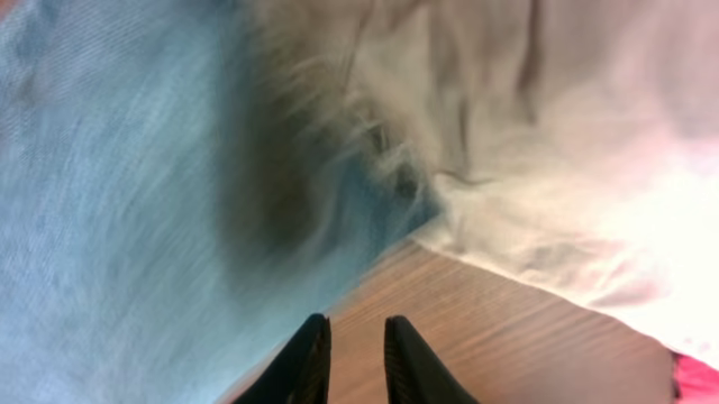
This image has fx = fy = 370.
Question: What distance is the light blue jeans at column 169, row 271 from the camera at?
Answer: 6.1 inches

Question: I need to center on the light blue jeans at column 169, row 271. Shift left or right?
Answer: left

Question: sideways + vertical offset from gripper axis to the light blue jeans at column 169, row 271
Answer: left 3.2 inches, down 0.8 inches

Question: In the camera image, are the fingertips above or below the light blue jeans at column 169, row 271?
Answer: below

